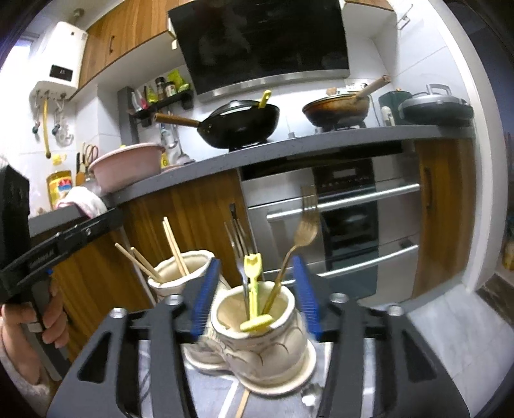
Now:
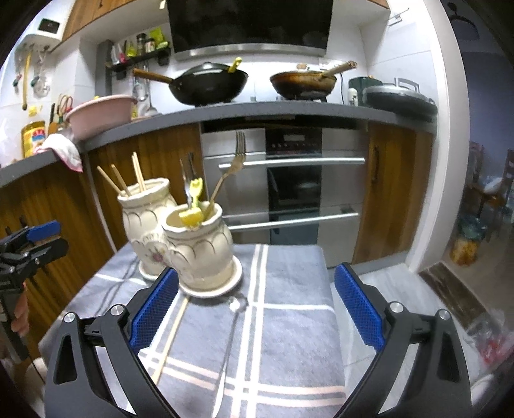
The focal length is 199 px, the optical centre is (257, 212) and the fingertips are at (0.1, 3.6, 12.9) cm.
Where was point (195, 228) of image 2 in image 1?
[261, 333]
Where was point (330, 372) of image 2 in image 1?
out of view
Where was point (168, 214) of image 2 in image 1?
[219, 302]
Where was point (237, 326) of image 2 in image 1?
out of view
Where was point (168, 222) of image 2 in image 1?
[220, 316]
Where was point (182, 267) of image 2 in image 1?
[244, 370]
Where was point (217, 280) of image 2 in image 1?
[288, 374]
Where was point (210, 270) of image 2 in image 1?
[280, 368]
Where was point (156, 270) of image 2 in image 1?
[206, 357]
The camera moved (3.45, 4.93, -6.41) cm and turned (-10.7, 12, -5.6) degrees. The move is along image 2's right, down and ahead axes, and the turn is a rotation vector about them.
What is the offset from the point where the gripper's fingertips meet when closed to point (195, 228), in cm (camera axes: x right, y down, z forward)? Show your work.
Match in image 1: (261, 333)
Lens distortion: too large to triangulate
Depth: about 21.0 cm
Right of the camera: about -6.9 cm
Down from the camera: about 1.8 cm
Offset = (right, down, depth) - fingertips = (-6.9, 1.8, 21.0) - (0.1, 3.6, 12.9) = (-7.0, -1.8, 8.1) cm
Between the fingers? no
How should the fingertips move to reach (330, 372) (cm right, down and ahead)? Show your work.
Match in image 1: out of view, so can't triangulate
Depth: about 14.5 cm
Right of the camera: about 7.5 cm
Down from the camera: about 16.5 cm
Offset = (right, down, depth) - fingertips = (7.5, 16.5, 14.5) - (0.1, 3.6, 12.9) = (7.4, 12.9, 1.6) cm
Between the fingers? no
